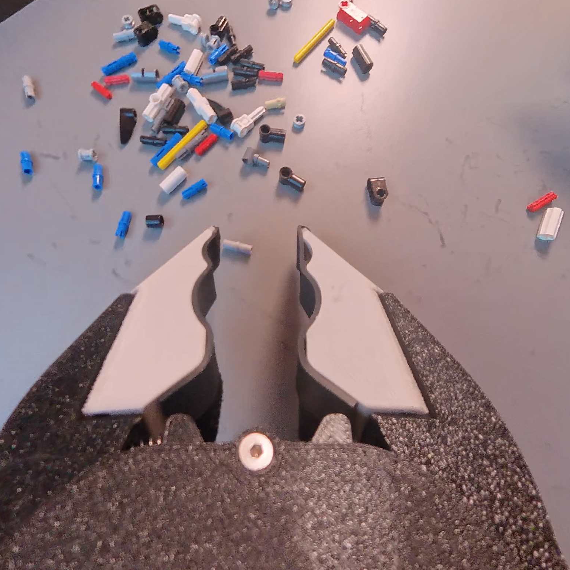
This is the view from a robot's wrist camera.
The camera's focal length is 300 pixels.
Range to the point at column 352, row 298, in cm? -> 9.5 centimetres
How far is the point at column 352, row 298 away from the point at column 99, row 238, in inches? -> 5.8 inches
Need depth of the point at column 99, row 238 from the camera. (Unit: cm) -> 16.2 centimetres
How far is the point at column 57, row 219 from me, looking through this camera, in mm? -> 163 millimetres
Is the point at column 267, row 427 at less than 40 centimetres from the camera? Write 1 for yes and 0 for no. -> 1
